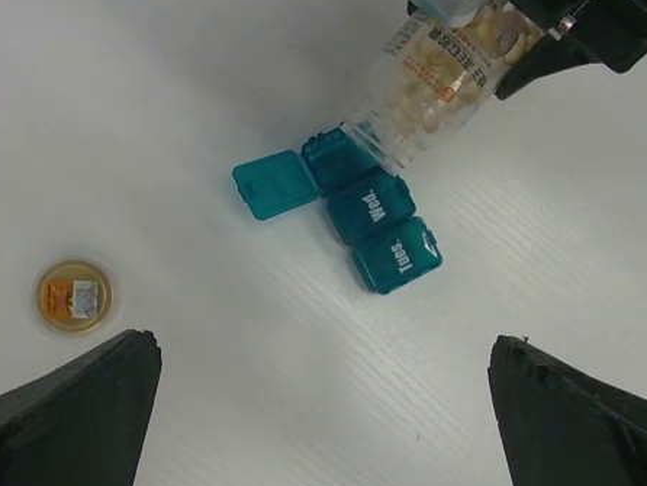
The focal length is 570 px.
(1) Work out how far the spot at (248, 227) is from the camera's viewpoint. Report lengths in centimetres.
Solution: 30.2
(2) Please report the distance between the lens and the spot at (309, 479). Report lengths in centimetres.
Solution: 28.9
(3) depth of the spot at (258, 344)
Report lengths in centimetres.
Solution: 29.5
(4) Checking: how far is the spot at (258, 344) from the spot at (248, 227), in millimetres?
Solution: 62
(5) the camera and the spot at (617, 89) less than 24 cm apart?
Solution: no
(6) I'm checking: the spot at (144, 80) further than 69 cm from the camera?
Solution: no
